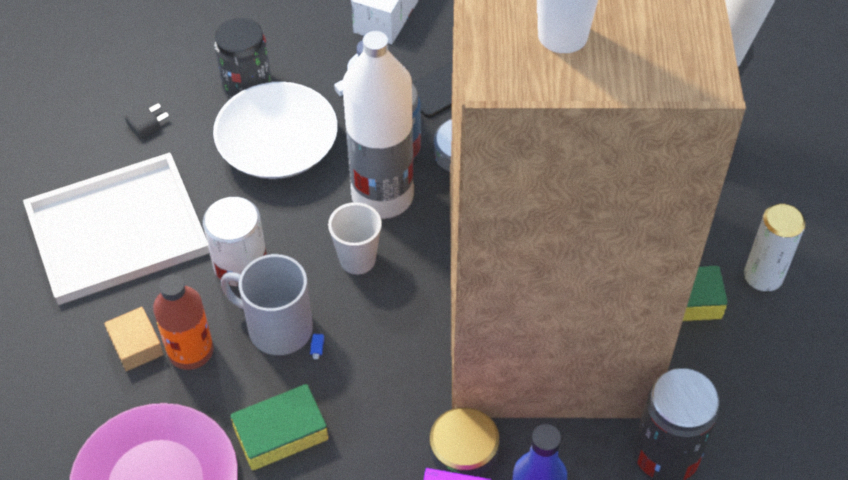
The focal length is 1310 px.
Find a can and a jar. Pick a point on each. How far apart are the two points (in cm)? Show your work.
Can: at (464, 442), depth ≈ 160.1 cm
Jar: at (241, 56), depth ≈ 188.7 cm
Offset in the image plane ≈ 60.0 cm
Depth offset = 188.7 - 160.1 = 28.6 cm
Distance = √(offset in the image plane² + depth offset²) = √(60.0² + 28.6²) = 66.5 cm
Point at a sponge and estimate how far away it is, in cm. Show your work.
Pixel: (279, 426)
Edge pixels: (240, 443), (318, 410)
Size in pixels = √((318 - 240)² + (443 - 410)²) = 85 px
Physical size ≈ 10.4 cm
Depth = focal length × physical size / size in pixels = 1310 × 10.4 / 85 = 160.3 cm
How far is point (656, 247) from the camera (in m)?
1.353
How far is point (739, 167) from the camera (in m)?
1.893
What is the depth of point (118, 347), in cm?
168.5
